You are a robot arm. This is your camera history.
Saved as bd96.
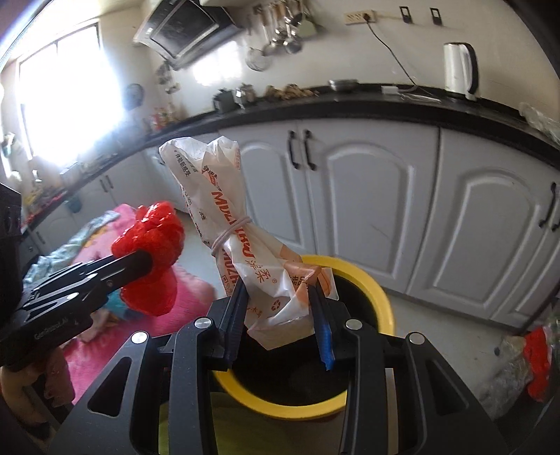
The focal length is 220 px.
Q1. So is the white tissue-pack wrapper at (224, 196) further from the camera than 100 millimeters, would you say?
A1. Yes.

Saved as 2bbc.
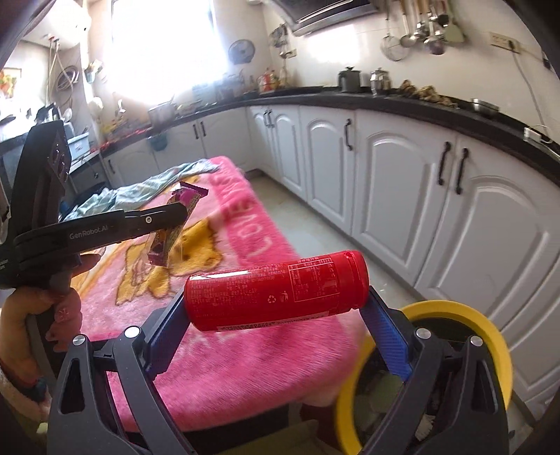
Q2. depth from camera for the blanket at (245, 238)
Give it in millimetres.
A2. 350

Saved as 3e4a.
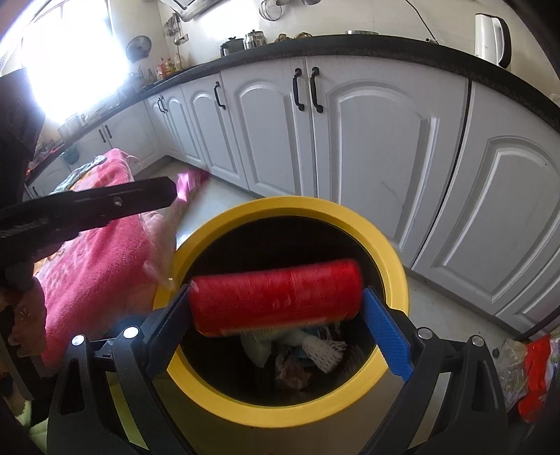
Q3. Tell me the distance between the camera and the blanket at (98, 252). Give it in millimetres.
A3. 200

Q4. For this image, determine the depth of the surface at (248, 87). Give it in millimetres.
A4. 599

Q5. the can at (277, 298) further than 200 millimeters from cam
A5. No.

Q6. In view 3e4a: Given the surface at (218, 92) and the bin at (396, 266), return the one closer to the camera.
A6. bin at (396, 266)

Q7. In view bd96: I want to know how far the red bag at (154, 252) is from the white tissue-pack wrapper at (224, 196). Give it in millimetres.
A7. 67

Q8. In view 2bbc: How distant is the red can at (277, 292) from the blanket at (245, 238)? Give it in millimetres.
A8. 262

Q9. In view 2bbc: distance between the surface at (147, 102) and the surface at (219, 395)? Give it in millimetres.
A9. 2282

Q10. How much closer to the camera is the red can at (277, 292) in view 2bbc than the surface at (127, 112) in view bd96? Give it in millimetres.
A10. 1536

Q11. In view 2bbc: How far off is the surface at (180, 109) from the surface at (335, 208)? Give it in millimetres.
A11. 1666

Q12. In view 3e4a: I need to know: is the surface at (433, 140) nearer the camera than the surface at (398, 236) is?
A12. Yes.

